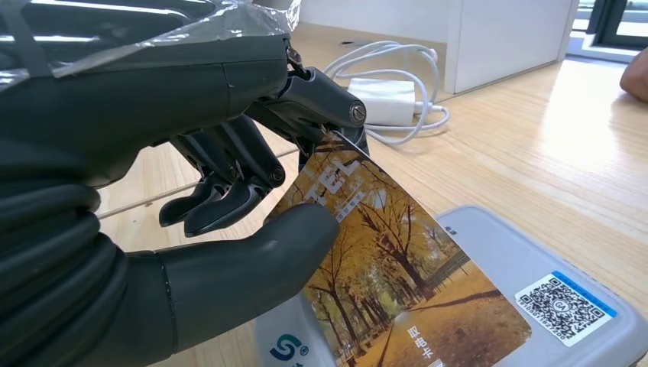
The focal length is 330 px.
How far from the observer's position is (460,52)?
335mm

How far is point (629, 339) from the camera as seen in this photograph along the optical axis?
0.353 feet

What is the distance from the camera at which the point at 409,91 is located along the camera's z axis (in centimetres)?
27.7
